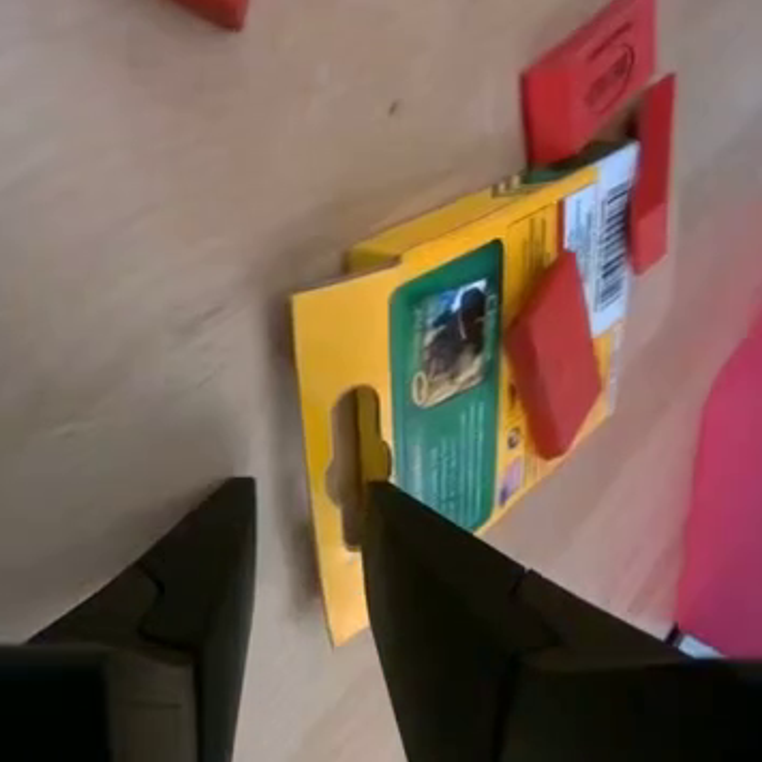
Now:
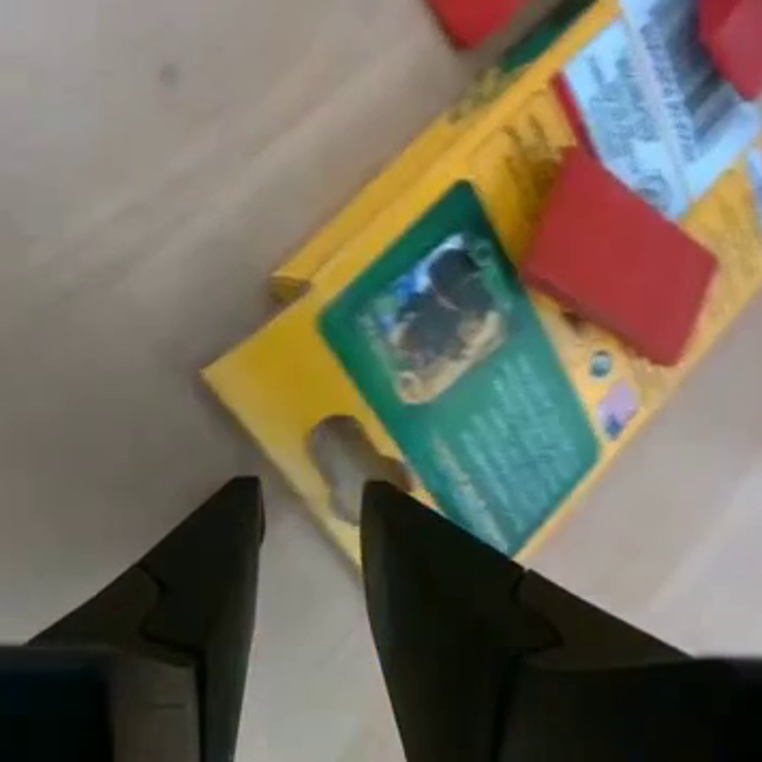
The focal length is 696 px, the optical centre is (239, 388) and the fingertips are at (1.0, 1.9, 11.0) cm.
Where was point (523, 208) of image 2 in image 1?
[521, 283]
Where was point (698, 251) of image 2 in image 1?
[594, 371]
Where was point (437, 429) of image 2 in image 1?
[421, 435]
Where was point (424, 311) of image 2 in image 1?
[450, 328]
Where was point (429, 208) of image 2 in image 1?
[477, 248]
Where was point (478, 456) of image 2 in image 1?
[433, 473]
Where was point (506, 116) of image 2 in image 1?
[533, 210]
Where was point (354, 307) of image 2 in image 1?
[413, 297]
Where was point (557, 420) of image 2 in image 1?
[480, 470]
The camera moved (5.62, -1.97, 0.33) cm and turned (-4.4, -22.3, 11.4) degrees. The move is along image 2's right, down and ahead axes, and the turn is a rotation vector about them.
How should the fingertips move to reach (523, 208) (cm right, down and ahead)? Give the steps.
Same point in image 1: (521, 283)
Lens distortion: small
Without the rotation = (521, 283) rotated by (4.4, 22.3, -11.4) degrees = (883, 85)
Parallax in x = 883 - 523 = 360 px
Pixels from centre = 883 - 239 = 644 px
Depth = (focal length * move right - pixels from centre * move ahead) / parallax = (696 * 5.62 - 644 * 0.33) / 360 = (3911.52 - 212.52) / 360 = 3699 / 360 = 10.3 cm
Right of the camera = (x - centre x) * depth / focal length = (523 - 239) * 10.3 / 696 = 4.2 cm
Down from the camera = (y - centre y) * depth / focal length = (208 - 388) * 10.3 / 696 = -2.7 cm
From the fingertips = (right, down, depth) - fingertips = (4.2, -2.7, 10.3) - (1.0, 1.9, 11.0) = (3.2, -4.6, -0.7) cm
Between the fingers? no
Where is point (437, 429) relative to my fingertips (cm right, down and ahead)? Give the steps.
Same point in image 1: (421, 435)
Lens distortion: small
Without the rotation = (421, 435) rotated by (4.4, 22.3, -11.4) degrees = (762, 310)
Parallax in x = 762 - 437 = 325 px
Pixels from centre = 762 - 239 = 523 px
Depth = (focal length * move right - pixels from centre * move ahead) / parallax = (696 * 5.62 - 523 * 0.33) / 325 = (3911.52 - 172.59) / 325 = 3738.93 / 325 = 11.5 cm
Right of the camera = (x - centre x) * depth / focal length = (437 - 239) * 11.5 / 696 = 3.3 cm
Down from the camera = (y - centre y) * depth / focal length = (429 - 388) * 11.5 / 696 = 0.7 cm
From the fingertips = (right, down, depth) - fingertips = (3.3, 0.7, 11.5) - (1.0, 1.9, 11.0) = (2.3, -1.2, 0.5) cm
Between the fingers? maybe
